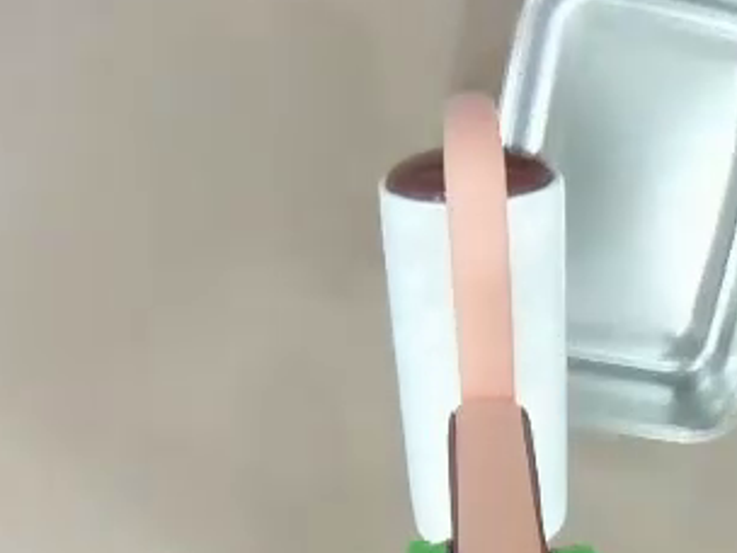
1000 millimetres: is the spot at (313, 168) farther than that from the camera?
No
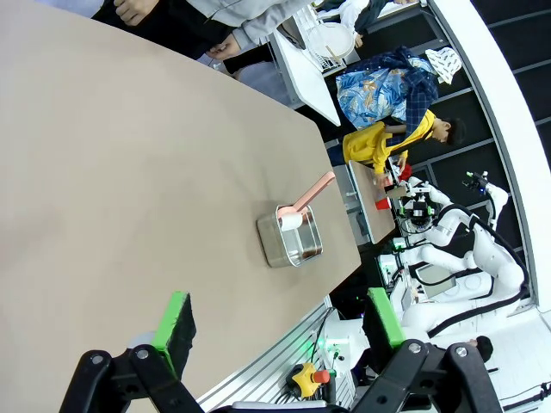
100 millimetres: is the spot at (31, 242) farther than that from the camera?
Yes
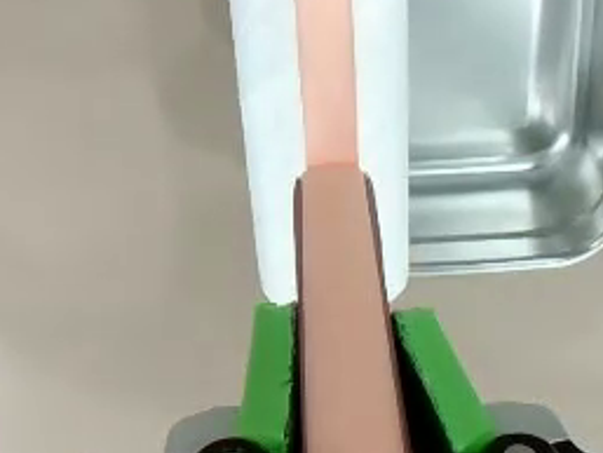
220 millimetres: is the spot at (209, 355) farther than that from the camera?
Yes
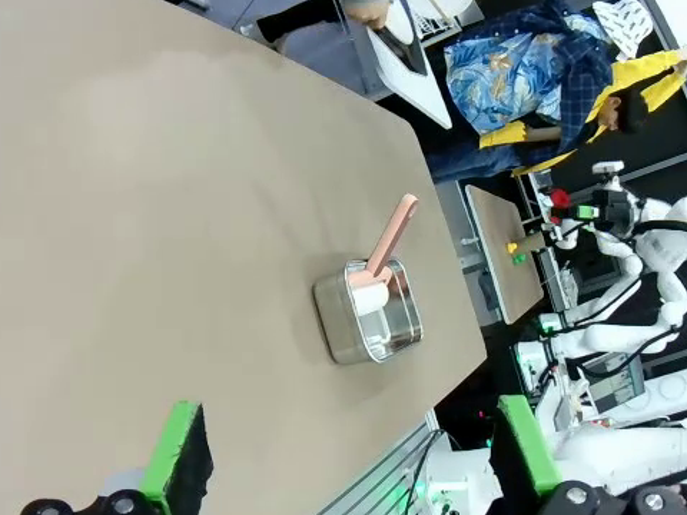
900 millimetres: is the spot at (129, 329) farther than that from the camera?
No
